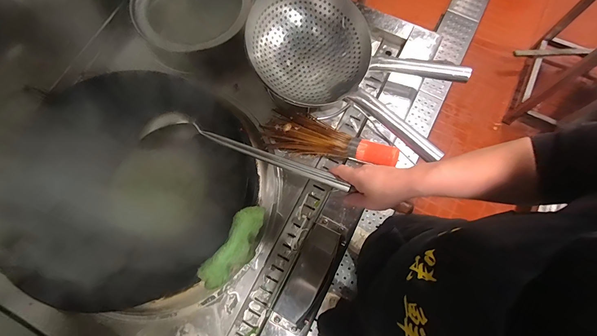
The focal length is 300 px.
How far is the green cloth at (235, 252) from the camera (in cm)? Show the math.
Opposite edges: (263, 207), (207, 289)
Real size across the view ≈ 16.8 cm
Size in pixels = √((263 − 207)² + (289 − 207)²) = 99 px
Depth = focal length × real size ÷ size in pixels = 300 × 16.8 ÷ 99 = 50.9 cm
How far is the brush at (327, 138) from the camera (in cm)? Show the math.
Opposite edges: (260, 126), (398, 156)
Real size across the view ≈ 31.5 cm
Size in pixels = √((398 − 260)² + (156 − 126)²) = 141 px
Depth = focal length × real size ÷ size in pixels = 300 × 31.5 ÷ 141 = 67.0 cm
